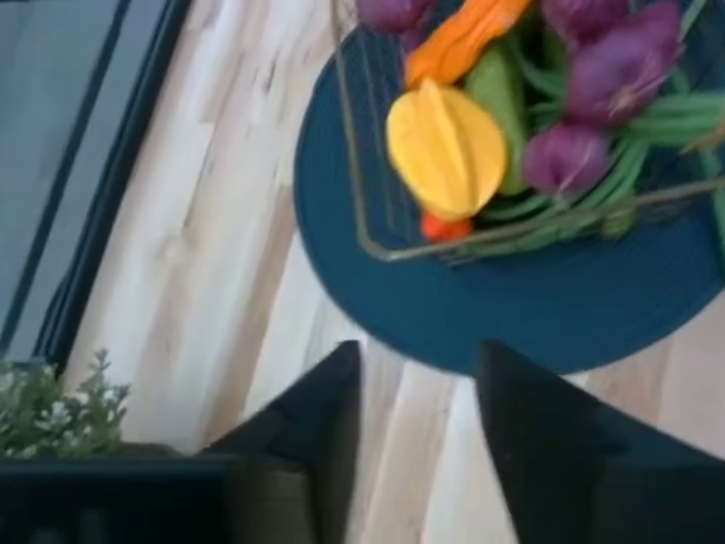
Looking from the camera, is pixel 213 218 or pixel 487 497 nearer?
pixel 487 497

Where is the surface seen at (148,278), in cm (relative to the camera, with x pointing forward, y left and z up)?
(50.6, 22.0, -0.7)

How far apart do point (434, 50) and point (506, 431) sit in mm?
318

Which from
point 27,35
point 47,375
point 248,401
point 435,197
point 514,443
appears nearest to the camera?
point 514,443

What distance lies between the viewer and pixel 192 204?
507mm

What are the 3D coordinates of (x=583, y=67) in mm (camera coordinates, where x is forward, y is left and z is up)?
(274, -125, 116)

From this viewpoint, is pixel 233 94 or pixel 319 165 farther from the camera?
pixel 233 94

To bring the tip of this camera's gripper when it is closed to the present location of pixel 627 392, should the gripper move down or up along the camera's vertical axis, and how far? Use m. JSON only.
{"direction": "down", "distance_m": 0.061}

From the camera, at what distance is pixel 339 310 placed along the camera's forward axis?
0.419 metres

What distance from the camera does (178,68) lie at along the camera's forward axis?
1.844 ft

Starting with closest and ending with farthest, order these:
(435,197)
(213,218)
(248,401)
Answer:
(435,197) → (248,401) → (213,218)

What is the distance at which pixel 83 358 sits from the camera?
0.513m

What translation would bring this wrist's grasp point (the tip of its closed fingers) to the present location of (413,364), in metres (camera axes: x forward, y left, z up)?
(0.276, -0.028, -0.053)

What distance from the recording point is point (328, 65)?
0.483 metres

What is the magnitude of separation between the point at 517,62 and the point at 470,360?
219 millimetres

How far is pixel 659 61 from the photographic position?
0.260 meters

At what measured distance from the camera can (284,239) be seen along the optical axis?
45.6cm

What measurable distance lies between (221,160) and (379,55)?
0.625 ft

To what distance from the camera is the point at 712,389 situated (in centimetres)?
30.8

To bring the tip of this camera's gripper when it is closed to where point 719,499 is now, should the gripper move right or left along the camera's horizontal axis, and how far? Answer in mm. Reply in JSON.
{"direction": "right", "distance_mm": 18}

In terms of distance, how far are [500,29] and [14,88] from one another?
2466 millimetres

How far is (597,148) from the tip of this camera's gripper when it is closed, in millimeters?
225

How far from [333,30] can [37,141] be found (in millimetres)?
1957

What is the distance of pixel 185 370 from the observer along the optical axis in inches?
18.27

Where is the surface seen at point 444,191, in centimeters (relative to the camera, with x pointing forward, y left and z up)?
(30.4, -5.1, 5.0)

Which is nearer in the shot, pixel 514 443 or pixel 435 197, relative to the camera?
pixel 514 443

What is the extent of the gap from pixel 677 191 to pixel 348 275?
0.830 ft
